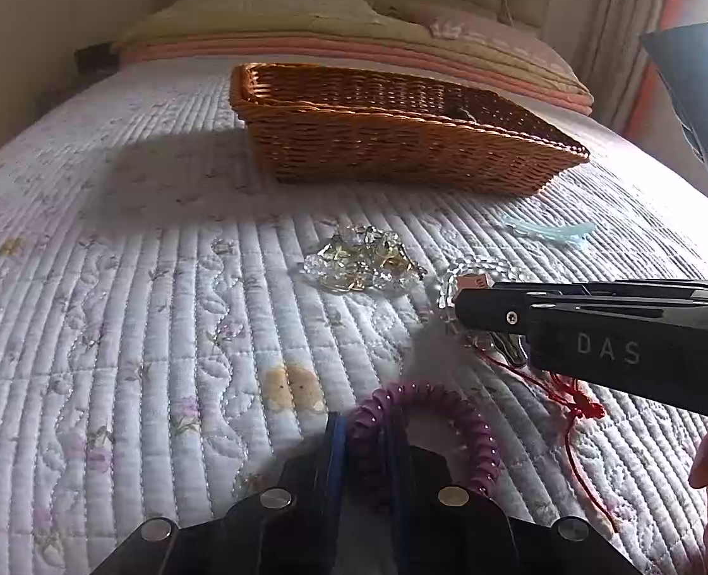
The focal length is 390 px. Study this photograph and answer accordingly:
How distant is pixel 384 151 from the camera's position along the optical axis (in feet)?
0.812

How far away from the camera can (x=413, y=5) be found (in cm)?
122.9

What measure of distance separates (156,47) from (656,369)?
1.281m

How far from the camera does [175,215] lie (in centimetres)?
21.4

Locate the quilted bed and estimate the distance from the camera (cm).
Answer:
[86, 353], 13.0 cm

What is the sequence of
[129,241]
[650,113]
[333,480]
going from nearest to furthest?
[333,480]
[129,241]
[650,113]

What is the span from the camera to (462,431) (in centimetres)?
12.9

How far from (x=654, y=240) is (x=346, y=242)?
34.3 centimetres

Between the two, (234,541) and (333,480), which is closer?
(234,541)

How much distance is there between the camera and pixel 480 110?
39.8 centimetres

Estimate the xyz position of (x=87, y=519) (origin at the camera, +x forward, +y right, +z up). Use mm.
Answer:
(82, -84, -68)

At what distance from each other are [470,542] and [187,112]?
18.86 inches

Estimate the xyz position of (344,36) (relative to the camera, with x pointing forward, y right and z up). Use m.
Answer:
(1.027, -0.037, 0.785)

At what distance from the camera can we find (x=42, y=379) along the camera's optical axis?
116mm

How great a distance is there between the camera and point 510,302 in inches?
5.81

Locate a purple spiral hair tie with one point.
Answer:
(452, 416)

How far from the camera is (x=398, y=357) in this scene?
15.4cm

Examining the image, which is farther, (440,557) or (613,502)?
(613,502)

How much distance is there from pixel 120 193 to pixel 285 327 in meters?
0.175
